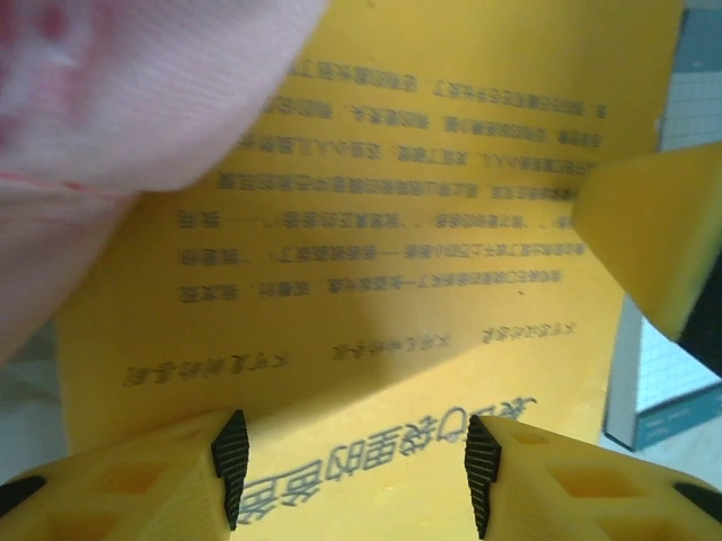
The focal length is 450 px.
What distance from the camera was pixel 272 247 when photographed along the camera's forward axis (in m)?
0.095

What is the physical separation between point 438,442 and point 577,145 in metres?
0.086

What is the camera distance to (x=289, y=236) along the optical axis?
96mm

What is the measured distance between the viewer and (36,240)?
0.225 ft

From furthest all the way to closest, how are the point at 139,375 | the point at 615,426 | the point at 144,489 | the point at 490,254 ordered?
the point at 615,426 > the point at 490,254 > the point at 139,375 > the point at 144,489

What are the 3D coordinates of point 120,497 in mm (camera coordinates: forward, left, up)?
(61, 32, -31)

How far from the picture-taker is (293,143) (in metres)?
0.091

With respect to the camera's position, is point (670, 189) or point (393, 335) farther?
point (393, 335)

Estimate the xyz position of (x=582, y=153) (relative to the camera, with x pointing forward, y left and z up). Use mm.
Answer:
(115, -60, 32)

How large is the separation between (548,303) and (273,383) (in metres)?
0.078

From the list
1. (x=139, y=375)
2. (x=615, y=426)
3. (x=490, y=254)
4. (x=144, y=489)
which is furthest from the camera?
(x=615, y=426)

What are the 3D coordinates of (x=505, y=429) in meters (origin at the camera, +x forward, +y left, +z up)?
(0.082, -0.028, -0.029)

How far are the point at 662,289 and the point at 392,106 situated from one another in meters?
0.063

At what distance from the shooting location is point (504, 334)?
0.120 metres

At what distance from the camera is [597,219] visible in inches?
3.81

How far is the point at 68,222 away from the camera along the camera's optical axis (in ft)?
0.230

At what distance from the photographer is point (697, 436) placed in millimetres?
203

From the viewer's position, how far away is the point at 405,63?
9.3 centimetres

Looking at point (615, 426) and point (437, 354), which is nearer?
point (437, 354)

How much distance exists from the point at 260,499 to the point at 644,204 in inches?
4.05

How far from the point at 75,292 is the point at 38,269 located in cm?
1.3

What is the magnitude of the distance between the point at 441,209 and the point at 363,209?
0.80 inches

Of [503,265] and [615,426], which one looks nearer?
[503,265]
